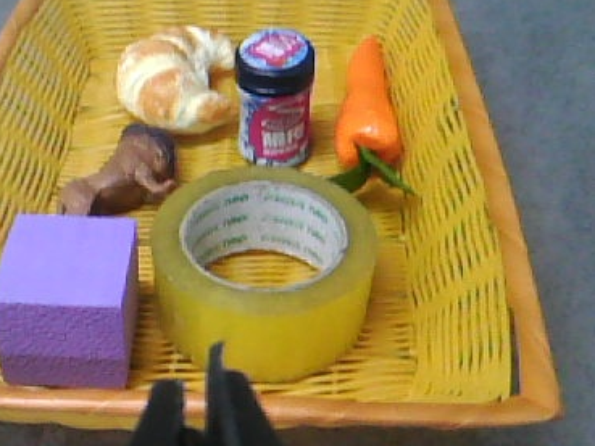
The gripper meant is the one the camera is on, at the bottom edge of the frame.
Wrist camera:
Query: Is my end effector aligned on the purple block seen at column 65, row 287 inside 50 millimeters?
[a] Yes [b] No
Result: [b] No
